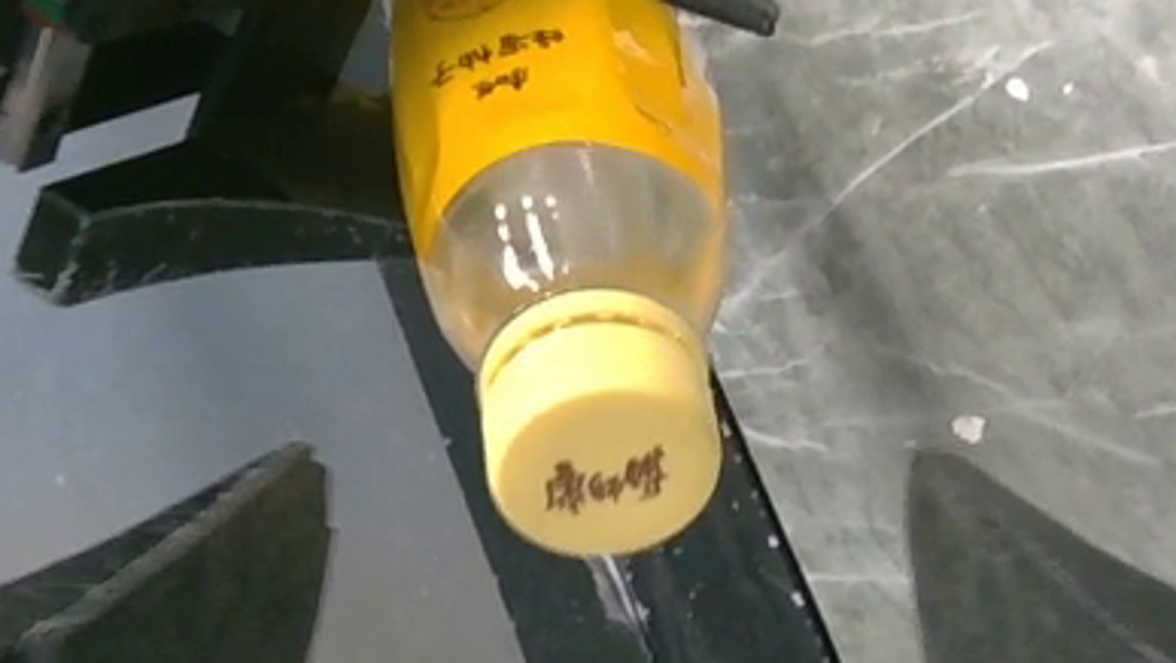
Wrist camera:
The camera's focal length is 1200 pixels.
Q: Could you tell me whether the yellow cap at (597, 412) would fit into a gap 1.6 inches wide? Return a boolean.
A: true
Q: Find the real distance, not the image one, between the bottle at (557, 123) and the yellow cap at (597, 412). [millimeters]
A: 54 millimeters
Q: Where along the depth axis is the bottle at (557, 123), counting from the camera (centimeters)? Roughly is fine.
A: 18 centimeters
